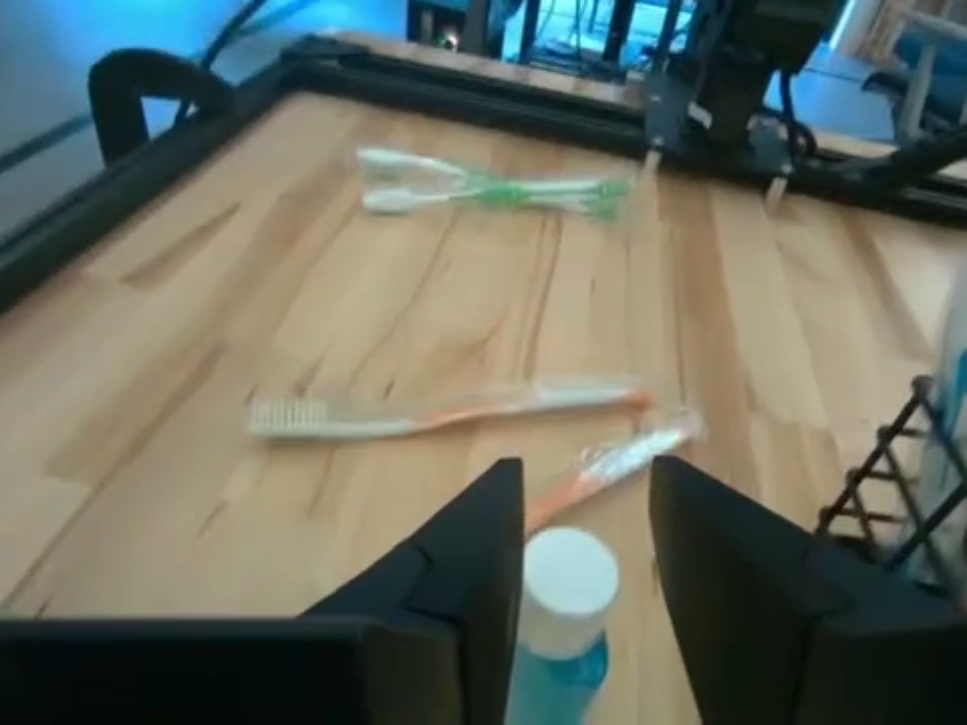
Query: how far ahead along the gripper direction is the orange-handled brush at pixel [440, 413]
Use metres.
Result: 0.174 m
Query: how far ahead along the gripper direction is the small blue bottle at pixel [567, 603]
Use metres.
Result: 0.017 m
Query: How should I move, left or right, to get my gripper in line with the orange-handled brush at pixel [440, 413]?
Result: left
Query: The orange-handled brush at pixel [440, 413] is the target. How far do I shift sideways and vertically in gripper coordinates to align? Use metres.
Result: 0.053 m left; 0.065 m down
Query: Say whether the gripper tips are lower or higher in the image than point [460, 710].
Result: higher
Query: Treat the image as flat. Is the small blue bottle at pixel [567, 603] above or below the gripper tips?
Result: below
